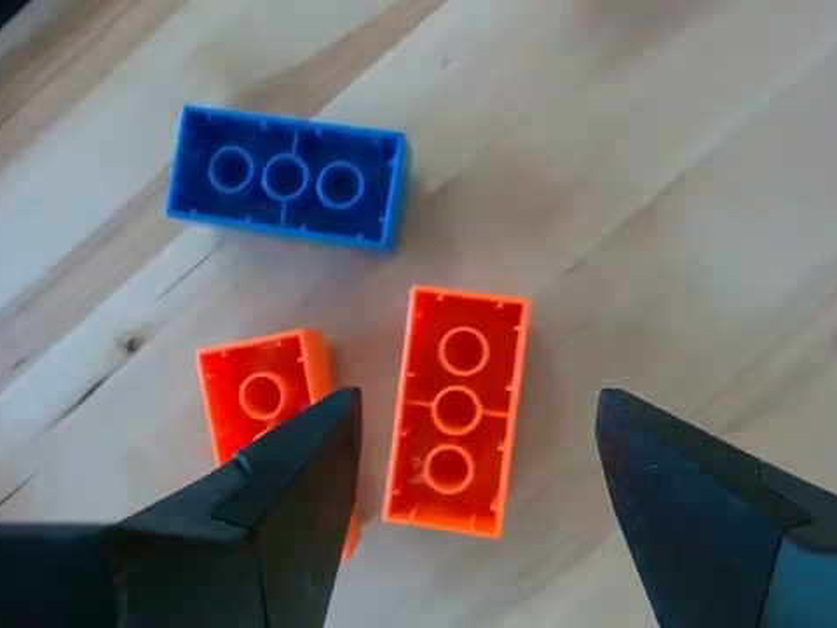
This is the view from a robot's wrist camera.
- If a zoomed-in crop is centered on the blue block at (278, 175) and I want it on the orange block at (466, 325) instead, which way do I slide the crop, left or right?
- right
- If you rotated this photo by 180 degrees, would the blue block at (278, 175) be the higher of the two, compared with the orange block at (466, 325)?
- no
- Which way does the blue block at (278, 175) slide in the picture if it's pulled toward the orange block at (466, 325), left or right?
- right
